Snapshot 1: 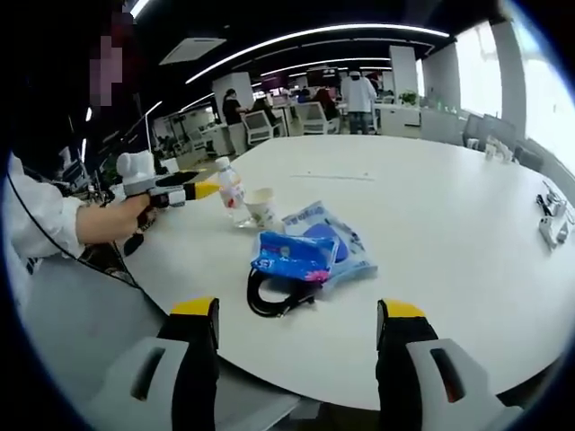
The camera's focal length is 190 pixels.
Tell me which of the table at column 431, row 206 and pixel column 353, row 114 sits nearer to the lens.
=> table at column 431, row 206
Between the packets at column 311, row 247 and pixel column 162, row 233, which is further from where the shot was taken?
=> pixel column 162, row 233
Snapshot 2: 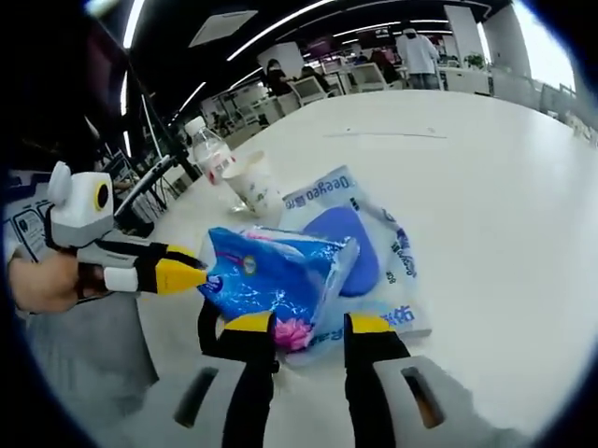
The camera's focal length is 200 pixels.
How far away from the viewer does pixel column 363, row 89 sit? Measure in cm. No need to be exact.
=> 213
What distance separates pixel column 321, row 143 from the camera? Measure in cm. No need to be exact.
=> 43
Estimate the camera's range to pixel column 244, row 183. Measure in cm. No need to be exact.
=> 25
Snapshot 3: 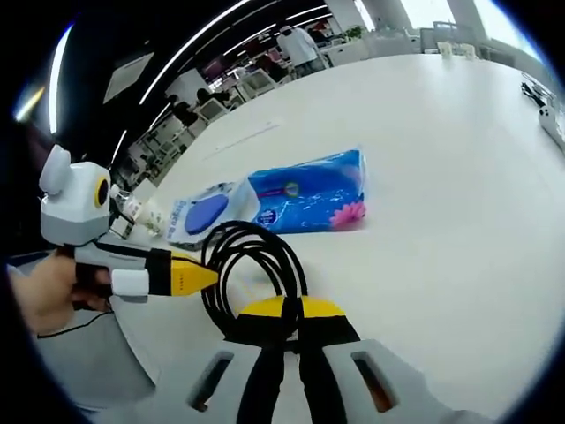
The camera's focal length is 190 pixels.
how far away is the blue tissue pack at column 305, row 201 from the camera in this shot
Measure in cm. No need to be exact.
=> 20
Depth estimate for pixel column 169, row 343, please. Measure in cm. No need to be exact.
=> 17
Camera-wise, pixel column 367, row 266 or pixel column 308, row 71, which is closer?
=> pixel column 367, row 266
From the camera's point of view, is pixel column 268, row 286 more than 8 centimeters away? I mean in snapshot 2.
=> Yes
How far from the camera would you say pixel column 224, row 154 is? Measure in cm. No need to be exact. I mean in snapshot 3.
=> 46
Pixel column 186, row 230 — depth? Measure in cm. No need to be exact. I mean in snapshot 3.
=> 29
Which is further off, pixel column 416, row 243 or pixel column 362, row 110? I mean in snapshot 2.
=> pixel column 362, row 110
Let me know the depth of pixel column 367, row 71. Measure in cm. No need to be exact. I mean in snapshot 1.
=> 392
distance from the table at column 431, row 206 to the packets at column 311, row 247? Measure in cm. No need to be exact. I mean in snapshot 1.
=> 35
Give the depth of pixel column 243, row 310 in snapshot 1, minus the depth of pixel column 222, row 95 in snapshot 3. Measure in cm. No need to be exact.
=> -219
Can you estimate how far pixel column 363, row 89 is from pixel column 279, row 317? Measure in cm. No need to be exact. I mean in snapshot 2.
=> 290
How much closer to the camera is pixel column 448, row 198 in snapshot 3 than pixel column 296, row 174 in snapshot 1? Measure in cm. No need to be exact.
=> 54
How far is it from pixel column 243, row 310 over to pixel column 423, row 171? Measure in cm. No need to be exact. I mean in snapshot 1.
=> 68
